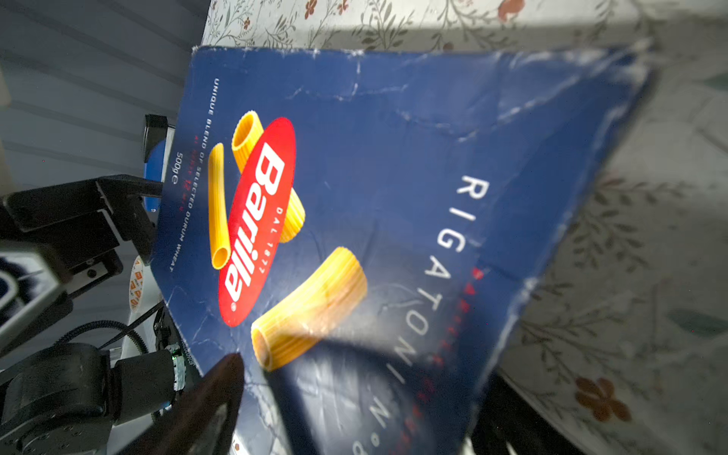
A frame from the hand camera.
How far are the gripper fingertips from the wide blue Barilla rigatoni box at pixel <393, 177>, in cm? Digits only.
6.8
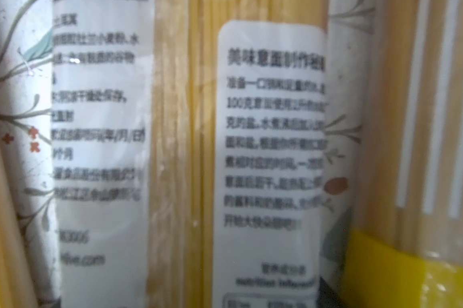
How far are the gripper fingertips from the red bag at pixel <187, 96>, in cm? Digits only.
6.3
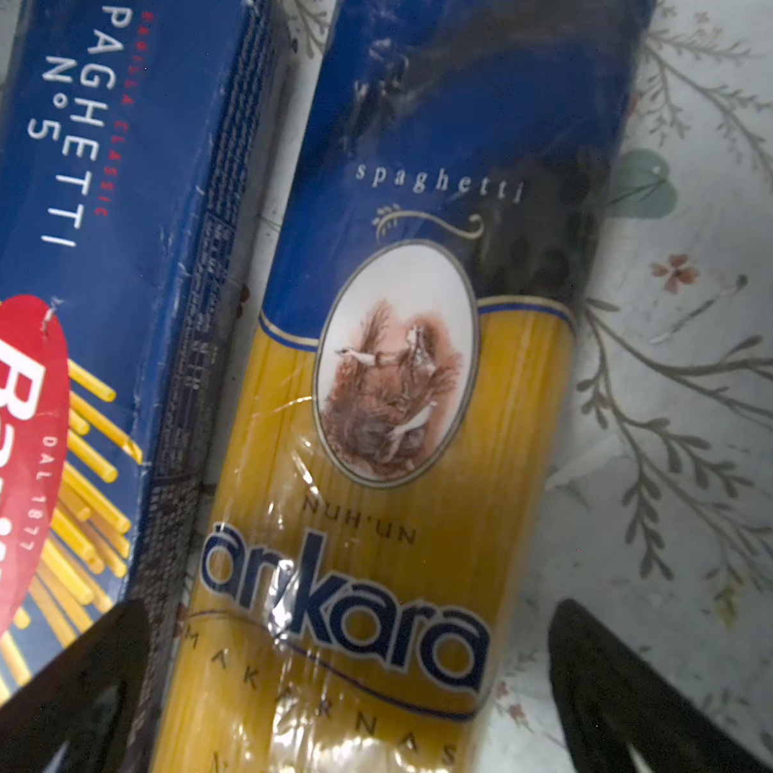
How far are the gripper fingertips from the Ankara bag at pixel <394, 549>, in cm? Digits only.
1.9
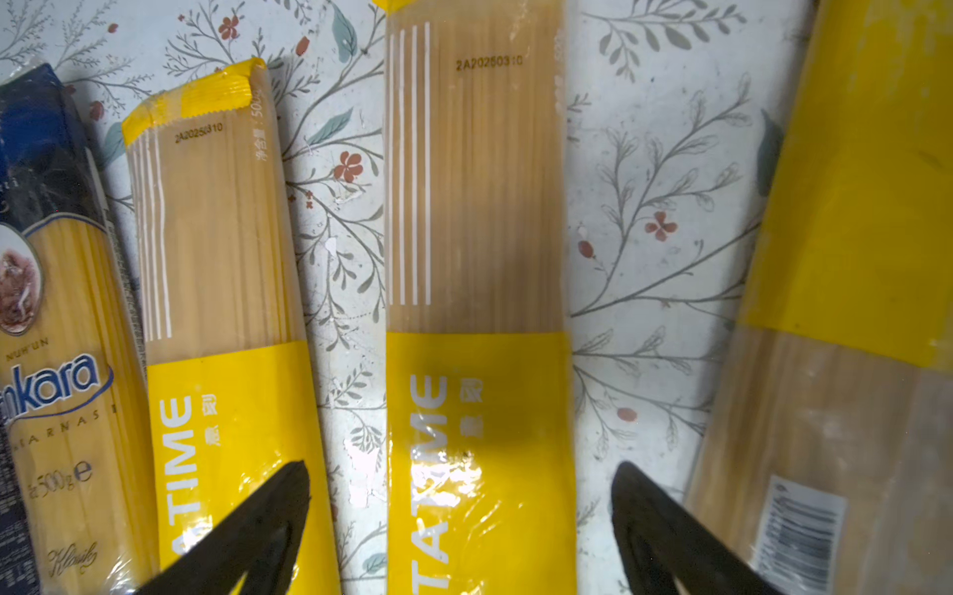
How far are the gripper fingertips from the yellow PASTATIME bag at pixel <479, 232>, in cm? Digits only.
8.4
